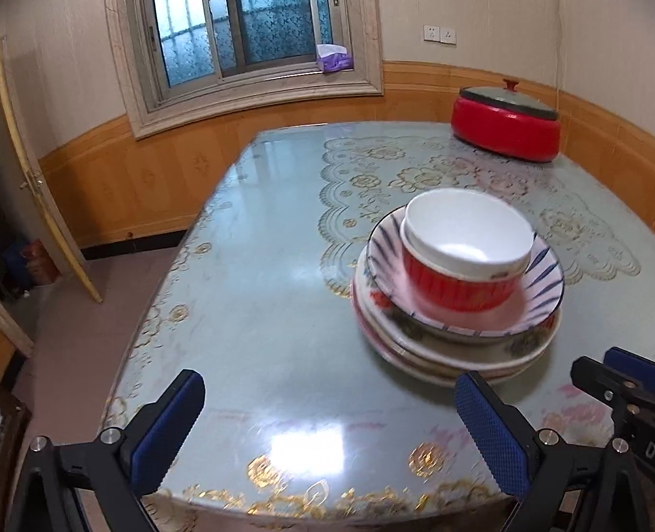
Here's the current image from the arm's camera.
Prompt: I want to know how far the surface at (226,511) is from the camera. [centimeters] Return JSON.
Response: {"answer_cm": 16}

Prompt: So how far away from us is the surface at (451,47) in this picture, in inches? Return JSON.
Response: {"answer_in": 44}

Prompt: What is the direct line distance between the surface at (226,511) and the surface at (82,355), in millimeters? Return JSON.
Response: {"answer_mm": 1731}

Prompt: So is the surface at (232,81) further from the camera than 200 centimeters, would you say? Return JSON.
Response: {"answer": false}

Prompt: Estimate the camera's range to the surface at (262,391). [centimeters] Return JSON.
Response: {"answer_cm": 24}

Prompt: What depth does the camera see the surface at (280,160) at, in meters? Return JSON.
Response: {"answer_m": 0.65}

